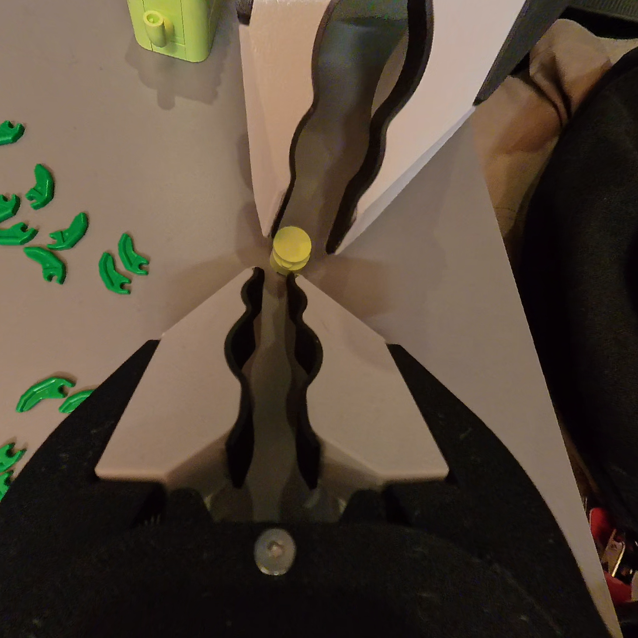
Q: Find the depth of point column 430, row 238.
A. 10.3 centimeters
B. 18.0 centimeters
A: B.
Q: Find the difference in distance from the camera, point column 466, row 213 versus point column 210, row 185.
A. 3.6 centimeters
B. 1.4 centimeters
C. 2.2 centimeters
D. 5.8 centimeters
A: A.
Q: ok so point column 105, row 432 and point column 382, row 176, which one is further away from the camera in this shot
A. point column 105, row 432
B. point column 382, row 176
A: B.
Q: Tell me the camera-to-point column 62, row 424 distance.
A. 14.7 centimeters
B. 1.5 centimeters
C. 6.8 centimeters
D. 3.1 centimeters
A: C.
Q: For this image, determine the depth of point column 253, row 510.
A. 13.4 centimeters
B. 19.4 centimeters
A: A.
